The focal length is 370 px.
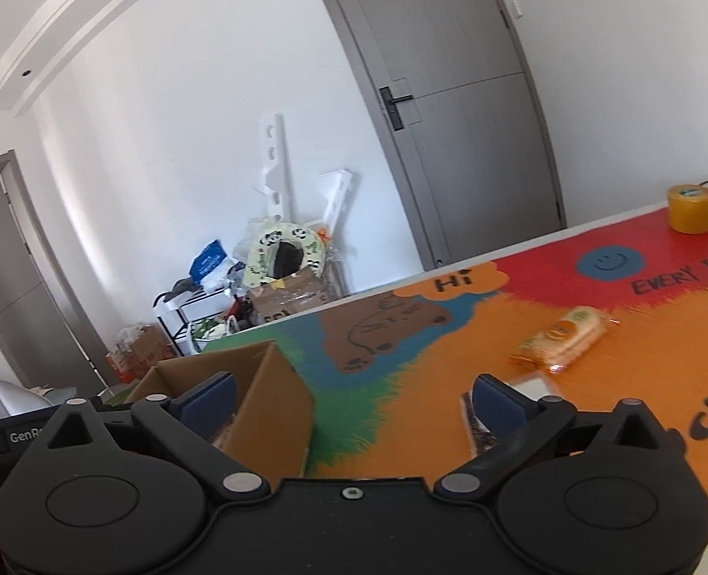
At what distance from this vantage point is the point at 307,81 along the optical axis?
1.65m

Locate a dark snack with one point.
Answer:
[479, 429]

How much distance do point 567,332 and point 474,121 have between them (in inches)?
66.34

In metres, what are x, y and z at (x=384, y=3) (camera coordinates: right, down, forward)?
(0.153, -1.408, 1.443)

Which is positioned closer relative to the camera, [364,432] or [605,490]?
[605,490]

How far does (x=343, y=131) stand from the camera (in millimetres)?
1748

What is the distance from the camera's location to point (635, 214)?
1.523ft

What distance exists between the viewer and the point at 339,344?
0.47 m

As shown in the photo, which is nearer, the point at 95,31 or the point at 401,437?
the point at 401,437

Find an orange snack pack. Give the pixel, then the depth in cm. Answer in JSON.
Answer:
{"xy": [561, 340], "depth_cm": 28.1}

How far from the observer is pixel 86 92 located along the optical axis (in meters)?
1.69

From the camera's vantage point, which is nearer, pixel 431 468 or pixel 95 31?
pixel 431 468

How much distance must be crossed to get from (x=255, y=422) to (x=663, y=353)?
33.9 centimetres

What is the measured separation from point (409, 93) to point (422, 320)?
1.56m

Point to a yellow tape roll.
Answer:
(689, 206)

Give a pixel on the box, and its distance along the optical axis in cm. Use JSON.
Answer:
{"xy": [263, 397], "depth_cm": 25.9}

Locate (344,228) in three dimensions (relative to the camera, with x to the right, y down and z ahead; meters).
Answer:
(-0.049, -0.312, 1.964)

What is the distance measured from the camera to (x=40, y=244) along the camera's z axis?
194.4 cm

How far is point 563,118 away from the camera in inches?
54.19

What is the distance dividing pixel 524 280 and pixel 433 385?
200mm

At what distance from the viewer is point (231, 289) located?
1.79 metres
